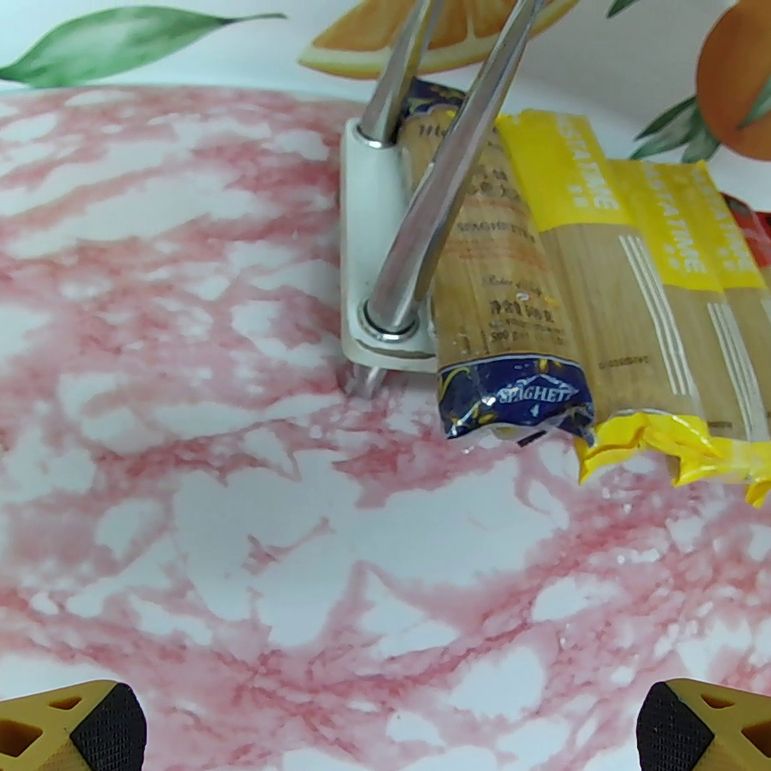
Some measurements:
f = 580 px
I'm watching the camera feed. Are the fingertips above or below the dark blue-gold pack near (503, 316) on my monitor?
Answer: Below
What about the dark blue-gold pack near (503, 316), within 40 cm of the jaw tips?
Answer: Yes
